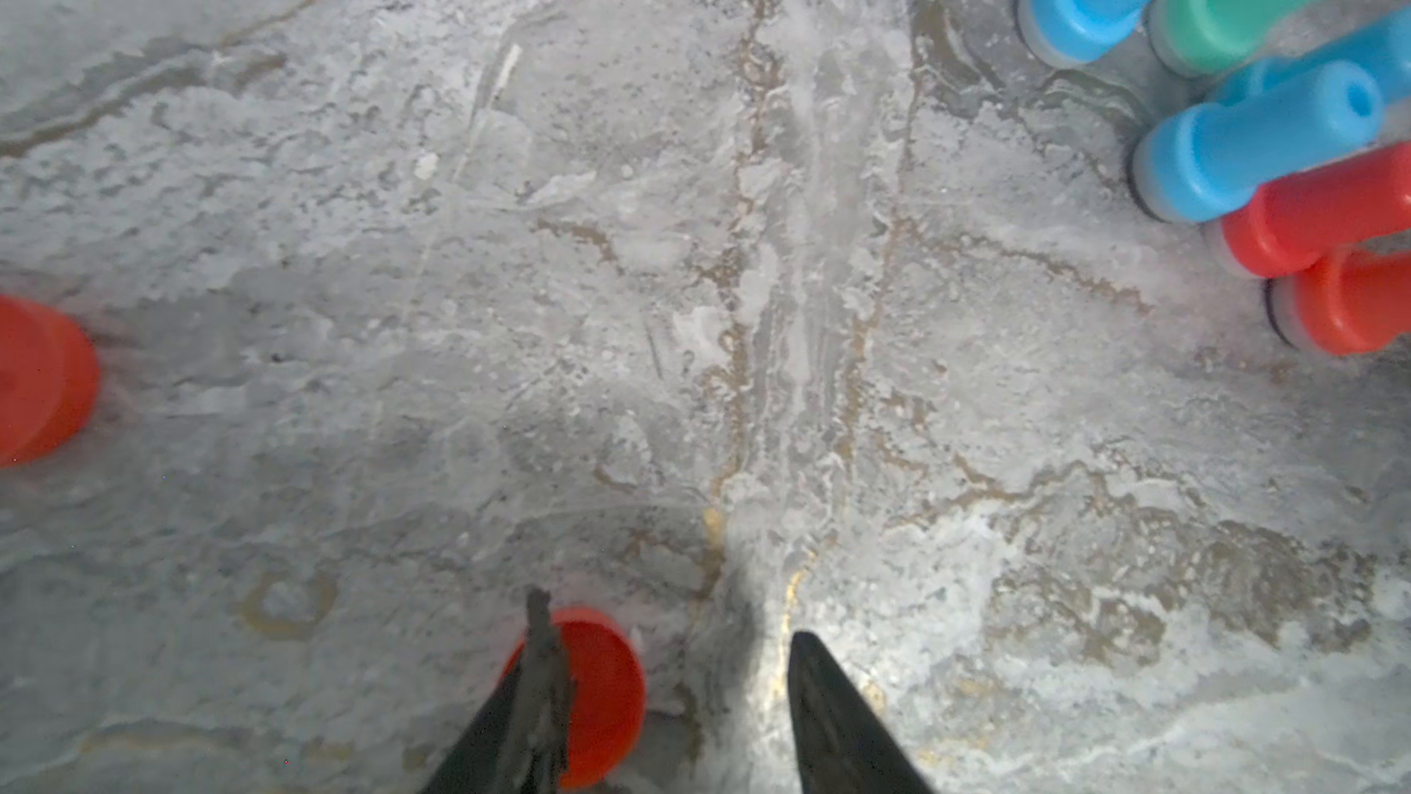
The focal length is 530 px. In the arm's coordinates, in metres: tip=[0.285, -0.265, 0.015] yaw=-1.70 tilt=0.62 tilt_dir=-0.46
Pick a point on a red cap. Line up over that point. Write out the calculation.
Red cap: at (600, 694)
Spot straight below the gripper: (670, 648)
Gap right in the image ≈ -0.015 m
Gap up in the image ≈ -0.004 m
Image right, in the arm's axes = (cos(yaw), sin(yaw)) = (cos(-1.70), sin(-1.70)) = (-0.129, -0.992)
Image up, in the arm's axes = (-sin(yaw), cos(yaw)) = (0.992, -0.129)
Move = gap right · image right + gap up · image up = -0.015 · (-0.129, -0.992) + (-0.004) · (0.992, -0.129) = (-0.002, 0.015) m
Goal = tip + move = (0.285, -0.265) + (-0.002, 0.015) = (0.283, -0.250) m
Length of the move = √((-0.002)² + 0.015²) = 0.015 m
Lined up to begin with (within 0.02 m)? 0.015 < 0.02, so yes
